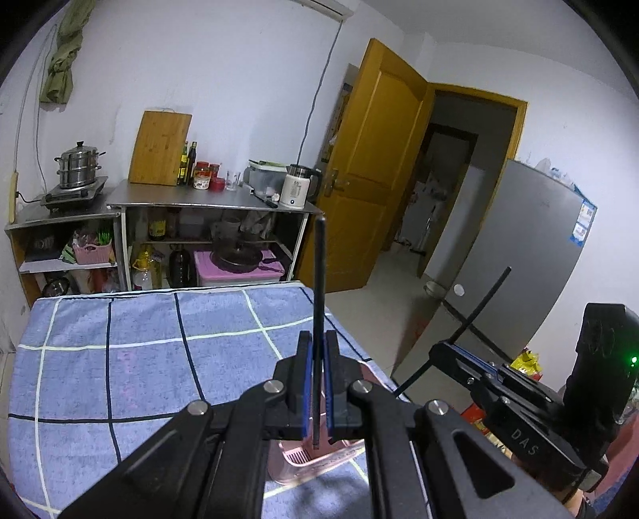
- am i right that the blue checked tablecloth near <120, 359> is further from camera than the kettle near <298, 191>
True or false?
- False.
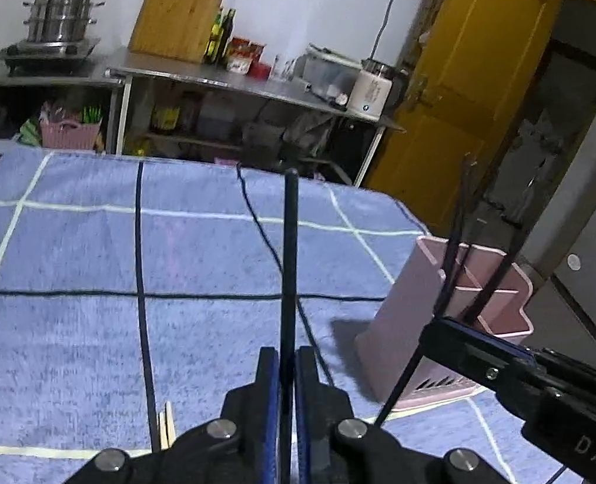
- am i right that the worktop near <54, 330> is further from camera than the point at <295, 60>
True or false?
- False.
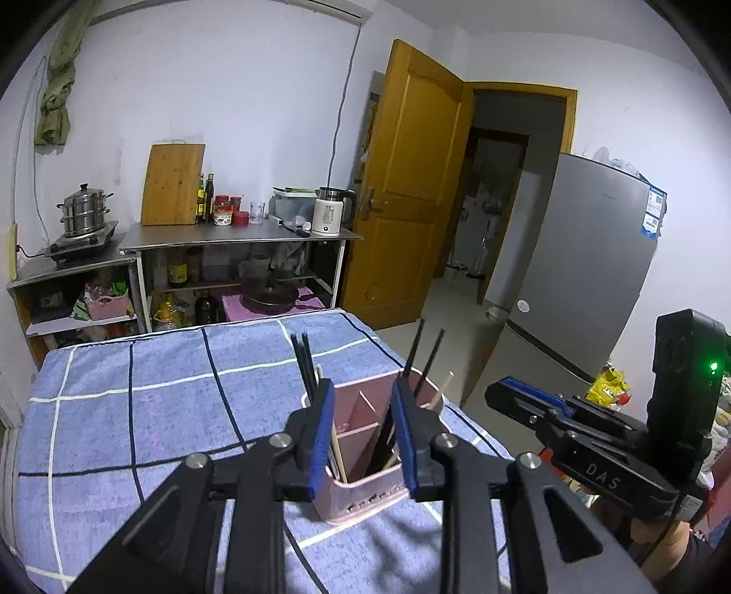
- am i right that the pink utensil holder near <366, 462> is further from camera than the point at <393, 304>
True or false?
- False.
